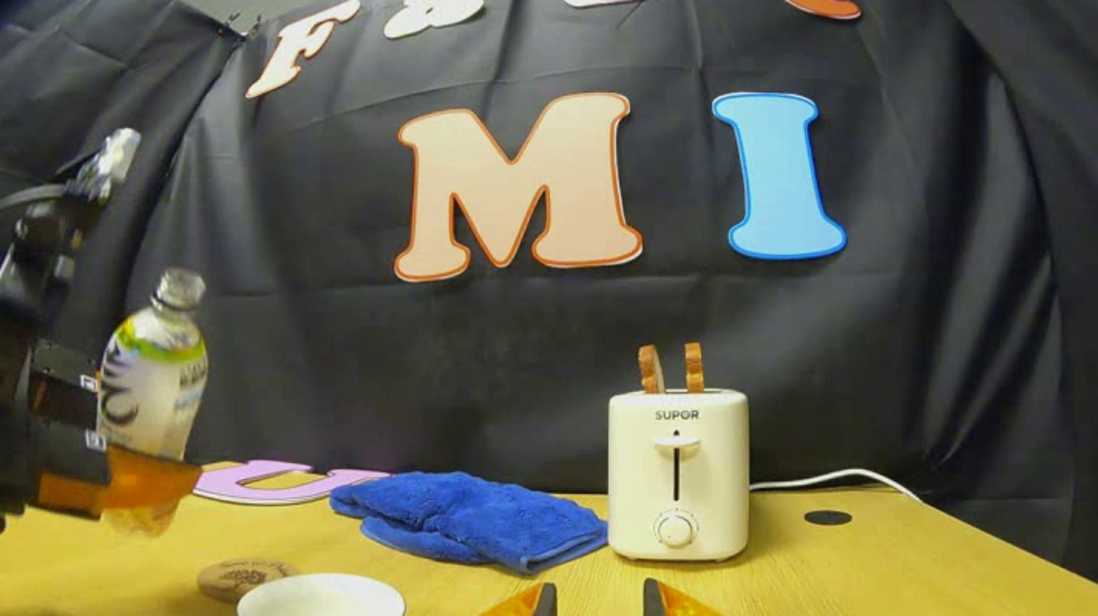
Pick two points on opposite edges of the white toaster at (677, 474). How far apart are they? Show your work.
Real span: about 12.4 cm
Opposite edges: (609, 474), (748, 474)
Span in pixels = 748 - 609 = 139 px
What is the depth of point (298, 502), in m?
0.587
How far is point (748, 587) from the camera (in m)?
0.352
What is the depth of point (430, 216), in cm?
70.9
